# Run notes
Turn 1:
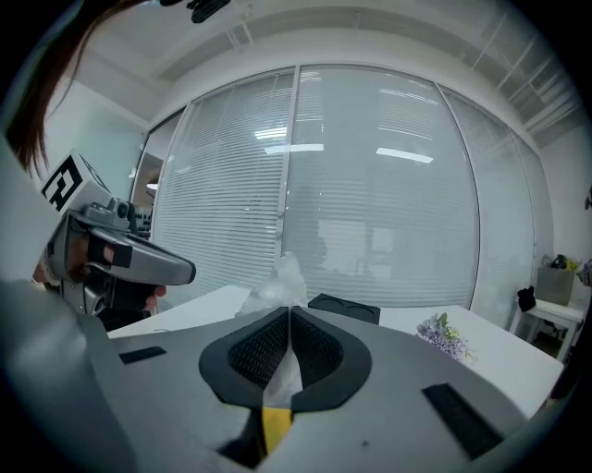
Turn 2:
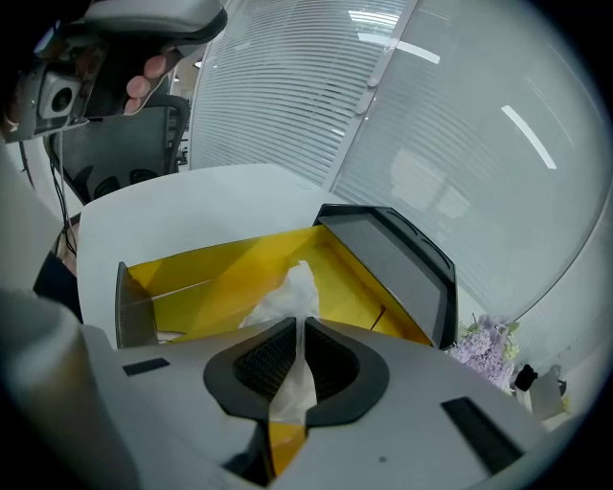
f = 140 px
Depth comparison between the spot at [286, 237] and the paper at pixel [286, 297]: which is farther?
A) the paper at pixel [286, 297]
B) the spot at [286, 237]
B)
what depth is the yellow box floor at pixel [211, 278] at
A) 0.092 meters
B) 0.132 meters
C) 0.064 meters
B)
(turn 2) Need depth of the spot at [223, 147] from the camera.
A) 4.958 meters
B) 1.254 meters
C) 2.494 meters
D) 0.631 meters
D)
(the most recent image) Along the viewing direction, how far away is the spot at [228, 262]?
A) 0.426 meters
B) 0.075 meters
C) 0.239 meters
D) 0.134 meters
D)
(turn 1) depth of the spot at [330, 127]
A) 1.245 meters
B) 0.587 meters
B)
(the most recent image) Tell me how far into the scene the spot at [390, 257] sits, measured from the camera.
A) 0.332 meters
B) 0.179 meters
B)
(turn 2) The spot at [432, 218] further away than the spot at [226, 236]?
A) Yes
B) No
A)
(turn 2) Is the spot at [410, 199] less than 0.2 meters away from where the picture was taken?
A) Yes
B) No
B)
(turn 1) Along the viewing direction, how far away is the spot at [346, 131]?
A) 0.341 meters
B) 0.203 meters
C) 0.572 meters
C)
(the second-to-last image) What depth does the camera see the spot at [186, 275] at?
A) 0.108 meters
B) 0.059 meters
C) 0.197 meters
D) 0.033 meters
A)
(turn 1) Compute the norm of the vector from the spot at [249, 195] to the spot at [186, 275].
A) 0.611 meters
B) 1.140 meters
A)
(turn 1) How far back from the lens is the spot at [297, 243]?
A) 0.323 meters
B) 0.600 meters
B)
